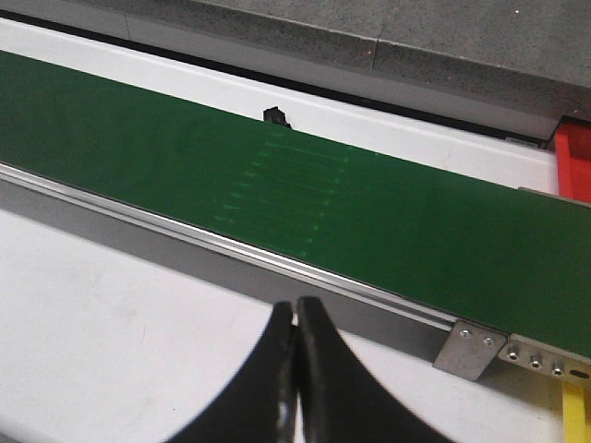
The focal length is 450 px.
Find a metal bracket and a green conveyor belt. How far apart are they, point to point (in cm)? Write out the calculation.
Metal bracket: pixel (473, 345), depth ≈ 31.9 cm
Green conveyor belt: pixel (491, 254), depth ≈ 34.7 cm
Difference in the image plane ≈ 6.6 cm
Depth difference = 34.7 − 31.9 = 2.8 cm
Distance = √(difference in the image plane² + depth difference²) = √(6.6² + 2.8²) = 7.2 cm
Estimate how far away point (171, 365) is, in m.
0.35
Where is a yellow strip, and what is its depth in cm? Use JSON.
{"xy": [573, 394], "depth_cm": 31.5}
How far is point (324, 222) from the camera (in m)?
0.36
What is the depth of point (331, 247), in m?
0.34
